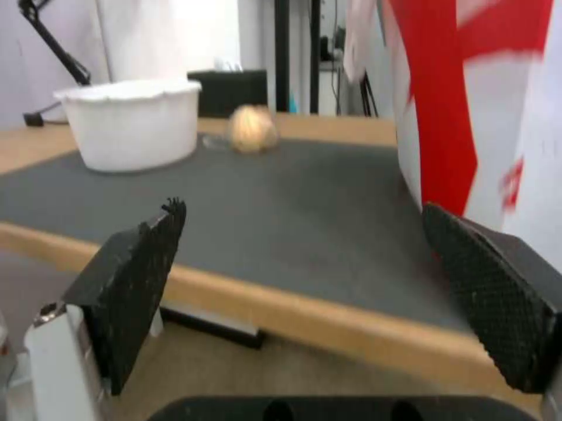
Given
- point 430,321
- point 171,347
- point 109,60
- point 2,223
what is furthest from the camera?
point 171,347

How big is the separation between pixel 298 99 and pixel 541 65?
4.242 feet

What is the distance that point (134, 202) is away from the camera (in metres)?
0.385

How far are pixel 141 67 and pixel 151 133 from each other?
2.255ft

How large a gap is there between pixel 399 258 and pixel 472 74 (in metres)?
0.140

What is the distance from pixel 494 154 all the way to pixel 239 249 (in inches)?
8.65

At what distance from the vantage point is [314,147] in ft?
1.867

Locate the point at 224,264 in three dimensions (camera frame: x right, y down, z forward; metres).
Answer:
(-0.056, 0.039, 0.274)

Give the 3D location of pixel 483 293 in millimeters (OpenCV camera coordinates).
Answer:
(62, 19, 87)

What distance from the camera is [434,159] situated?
0.216 metres

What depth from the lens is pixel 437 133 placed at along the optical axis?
0.683 feet

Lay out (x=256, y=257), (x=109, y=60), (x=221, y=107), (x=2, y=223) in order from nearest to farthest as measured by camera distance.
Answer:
(x=256, y=257)
(x=2, y=223)
(x=221, y=107)
(x=109, y=60)

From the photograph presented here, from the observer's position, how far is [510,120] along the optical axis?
0.560 ft

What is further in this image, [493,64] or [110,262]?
[493,64]

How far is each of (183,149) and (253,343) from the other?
2.906ft

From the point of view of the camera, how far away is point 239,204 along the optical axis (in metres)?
0.371

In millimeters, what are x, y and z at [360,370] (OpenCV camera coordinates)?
(306, 472, 1114)

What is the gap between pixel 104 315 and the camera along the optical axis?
0.235 feet

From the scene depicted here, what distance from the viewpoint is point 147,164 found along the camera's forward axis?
464 mm

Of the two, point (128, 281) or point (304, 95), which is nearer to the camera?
point (128, 281)

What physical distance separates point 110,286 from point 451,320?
0.761ft

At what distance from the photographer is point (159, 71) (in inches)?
38.55

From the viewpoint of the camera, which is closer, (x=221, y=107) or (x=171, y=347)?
(x=221, y=107)
